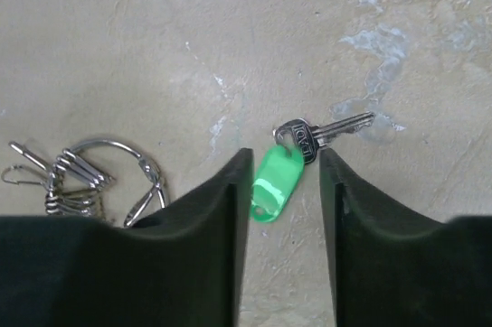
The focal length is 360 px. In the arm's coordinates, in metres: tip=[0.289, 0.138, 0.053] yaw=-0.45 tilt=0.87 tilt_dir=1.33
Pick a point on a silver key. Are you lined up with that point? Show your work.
Silver key: at (327, 130)
Where the gripper would land if it went straight down: (304, 144)
Gap right in the image ≈ 0.012 m
Gap up in the image ≈ 0.008 m
Image right, in the arm's axes = (cos(yaw), sin(yaw)) = (cos(-0.45), sin(-0.45)) = (0.900, -0.435)
Image up, in the arm's axes = (-sin(yaw), cos(yaw)) = (0.435, 0.900)
Move = gap right * image right + gap up * image up = 0.012 * (0.900, -0.435) + 0.008 * (0.435, 0.900) = (0.014, 0.002) m
Target = tip + move = (0.289, 0.138) + (0.014, 0.002) = (0.303, 0.140) m
Distance to move = sqrt(0.014^2 + 0.002^2) = 0.014 m
Lined up (within 0.02 m)? 0.014 < 0.02, so yes
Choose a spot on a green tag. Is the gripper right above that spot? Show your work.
Green tag: at (275, 183)
Where the gripper would land if it went straight down: (304, 144)
Gap right in the image ≈ -0.015 m
Gap up in the image ≈ -0.021 m
Image right, in the arm's axes = (cos(yaw), sin(yaw)) = (cos(-0.45), sin(-0.45)) = (0.900, -0.435)
Image up, in the arm's axes = (-sin(yaw), cos(yaw)) = (0.435, 0.900)
Move = gap right * image right + gap up * image up = -0.015 * (0.900, -0.435) + (-0.021) * (0.435, 0.900) = (-0.023, -0.012) m
Target = tip + move = (0.289, 0.138) + (-0.023, -0.012) = (0.266, 0.126) m
Distance to move = sqrt((-0.023)^2 + (-0.012)^2) = 0.026 m
Lined up (within 0.02 m)? 0.026 >= 0.02, so no
